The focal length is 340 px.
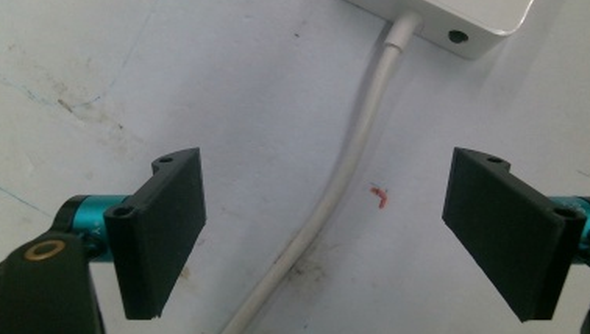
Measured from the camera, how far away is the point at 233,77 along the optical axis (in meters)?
0.176

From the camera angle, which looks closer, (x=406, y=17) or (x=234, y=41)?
(x=406, y=17)

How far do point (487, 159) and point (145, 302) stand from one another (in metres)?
0.096

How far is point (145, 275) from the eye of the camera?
0.238ft

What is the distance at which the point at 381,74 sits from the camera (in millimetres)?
163

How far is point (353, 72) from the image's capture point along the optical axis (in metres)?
0.173

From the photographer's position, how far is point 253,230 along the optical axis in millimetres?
174

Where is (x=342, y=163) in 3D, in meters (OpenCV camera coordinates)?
(0.024, -0.002, 0.170)

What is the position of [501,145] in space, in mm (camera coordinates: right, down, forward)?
(104, -11, 169)

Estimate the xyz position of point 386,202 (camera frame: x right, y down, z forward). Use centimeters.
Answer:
(4.6, 1.8, 17.1)

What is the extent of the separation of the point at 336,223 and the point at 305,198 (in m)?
0.020

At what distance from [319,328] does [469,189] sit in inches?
4.38

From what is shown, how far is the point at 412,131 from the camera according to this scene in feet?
0.561

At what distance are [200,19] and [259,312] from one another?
0.156 metres

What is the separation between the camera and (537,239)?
2.84 inches

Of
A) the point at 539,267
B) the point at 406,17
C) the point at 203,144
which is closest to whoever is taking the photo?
the point at 539,267

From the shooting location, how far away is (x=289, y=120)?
0.174m

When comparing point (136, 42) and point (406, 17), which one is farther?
point (136, 42)

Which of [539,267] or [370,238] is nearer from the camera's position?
[539,267]

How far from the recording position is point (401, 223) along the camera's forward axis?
170 millimetres

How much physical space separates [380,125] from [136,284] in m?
0.134

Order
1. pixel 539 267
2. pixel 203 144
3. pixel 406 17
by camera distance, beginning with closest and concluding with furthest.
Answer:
pixel 539 267 < pixel 406 17 < pixel 203 144

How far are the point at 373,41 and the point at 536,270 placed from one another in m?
0.133
